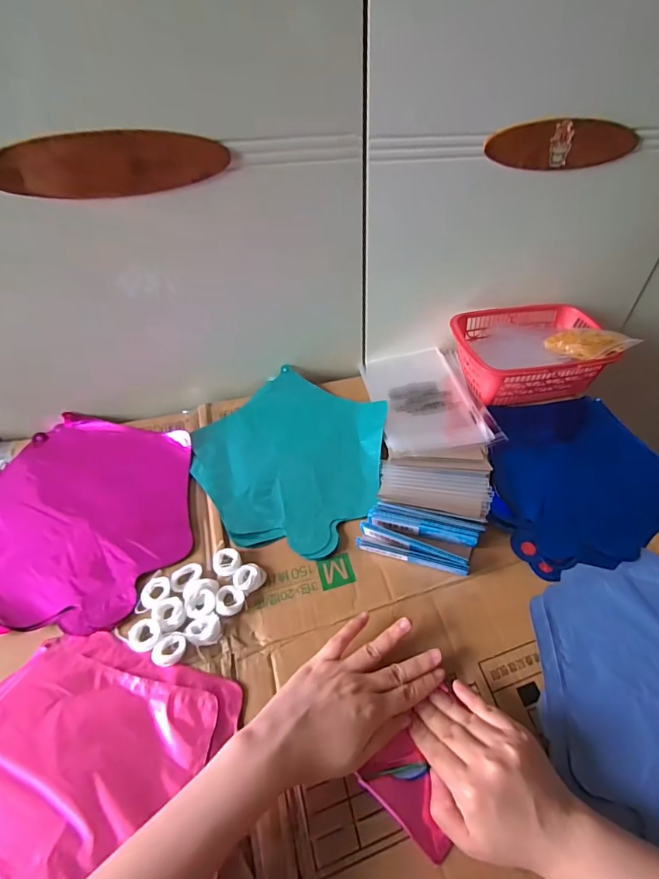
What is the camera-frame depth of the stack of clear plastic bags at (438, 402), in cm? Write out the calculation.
Edges: (412, 352), (448, 453)
Real size across the line of sight ≈ 14.3 cm
Size in the image = √((448 − 412)² + (453 − 352)²) = 107 px
Focal length ≈ 450 px
Depth = focal length × real size ÷ size in the image = 450 × 14.3 ÷ 107 = 60.1 cm
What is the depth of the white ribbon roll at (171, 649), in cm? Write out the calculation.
Edges: (152, 649), (186, 649)
Real size across the line of sight ≈ 3.0 cm
Size in the image = 186 − 152 = 34 px
Depth = focal length × real size ÷ size in the image = 450 × 3.0 ÷ 34 = 39.7 cm
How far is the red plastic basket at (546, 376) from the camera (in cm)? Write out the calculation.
Edges: (459, 367), (622, 352)
Real size across the line of sight ≈ 23.1 cm
Size in the image = √((622 − 459)² + (367 − 352)²) = 164 px
Depth = focal length × real size ÷ size in the image = 450 × 23.1 ÷ 164 = 63.4 cm
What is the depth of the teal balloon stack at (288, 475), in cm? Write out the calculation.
Edges: (191, 463), (380, 463)
Real size across the line of sight ≈ 22.4 cm
Size in the image = 380 − 191 = 189 px
Depth = focal length × real size ÷ size in the image = 450 × 22.4 ÷ 189 = 53.3 cm
